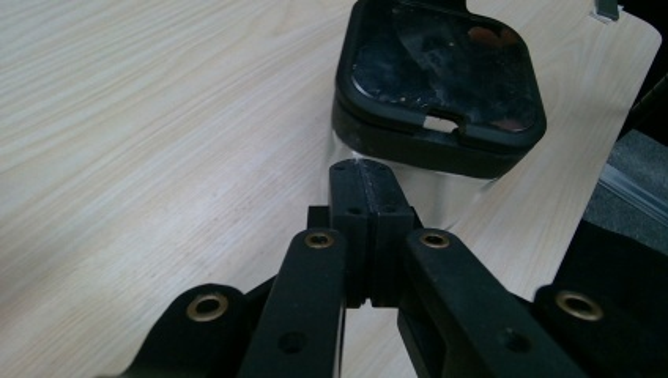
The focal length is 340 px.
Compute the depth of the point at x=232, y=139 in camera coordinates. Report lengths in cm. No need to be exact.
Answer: About 20 cm
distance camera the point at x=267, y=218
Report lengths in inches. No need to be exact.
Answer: About 7 in
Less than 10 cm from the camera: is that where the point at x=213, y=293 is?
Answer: Yes
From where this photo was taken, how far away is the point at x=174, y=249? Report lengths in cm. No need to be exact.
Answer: About 17 cm
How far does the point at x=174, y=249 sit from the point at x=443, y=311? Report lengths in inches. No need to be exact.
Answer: About 6 in
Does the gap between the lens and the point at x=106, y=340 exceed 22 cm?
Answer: No
